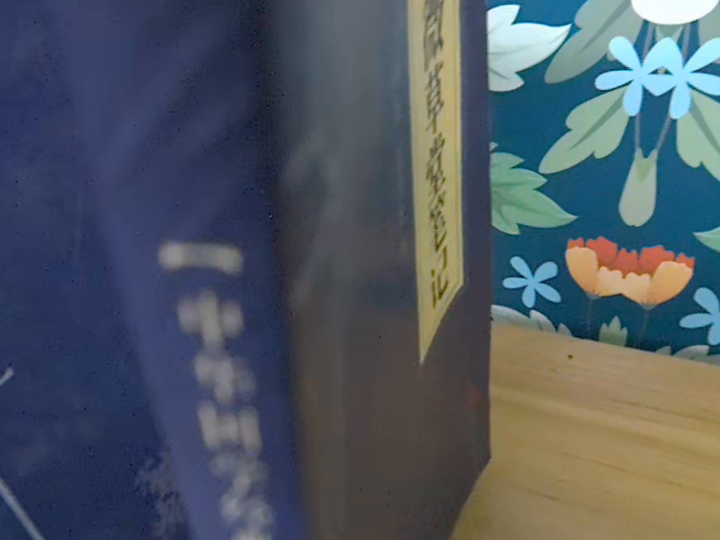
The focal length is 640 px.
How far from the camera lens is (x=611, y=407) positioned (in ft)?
0.792

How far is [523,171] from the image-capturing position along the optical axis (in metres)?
0.364

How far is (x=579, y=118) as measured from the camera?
0.339 m

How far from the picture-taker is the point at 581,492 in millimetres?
214

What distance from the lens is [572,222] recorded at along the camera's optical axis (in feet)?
1.208

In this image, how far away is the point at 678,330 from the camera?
374 millimetres

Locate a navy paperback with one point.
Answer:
[341,135]

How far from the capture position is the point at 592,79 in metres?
0.327

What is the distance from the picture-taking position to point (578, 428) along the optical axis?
235 mm

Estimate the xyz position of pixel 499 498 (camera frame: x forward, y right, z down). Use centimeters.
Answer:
(21.4, 4.4, 7.0)
